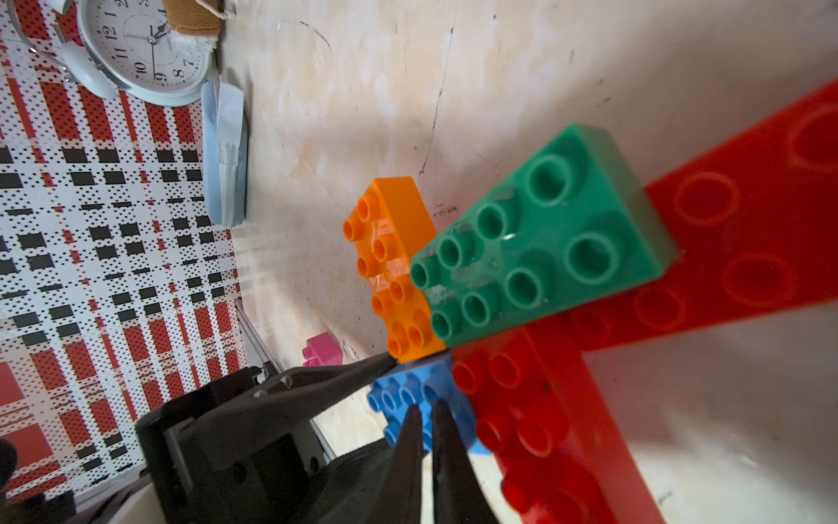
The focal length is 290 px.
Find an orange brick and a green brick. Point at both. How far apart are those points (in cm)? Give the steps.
Orange brick: at (388, 226), depth ~ 11.1 cm
Green brick: at (563, 239), depth ~ 6.2 cm
Difference in the image plane ~ 4.3 cm
Depth difference = 11.1 - 6.2 = 4.9 cm
Total distance = sqrt(difference in the image plane**2 + depth difference**2) = sqrt(4.3**2 + 4.9**2) = 6.5 cm
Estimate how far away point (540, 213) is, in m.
0.065
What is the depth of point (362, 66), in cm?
16.3
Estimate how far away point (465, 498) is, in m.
0.063
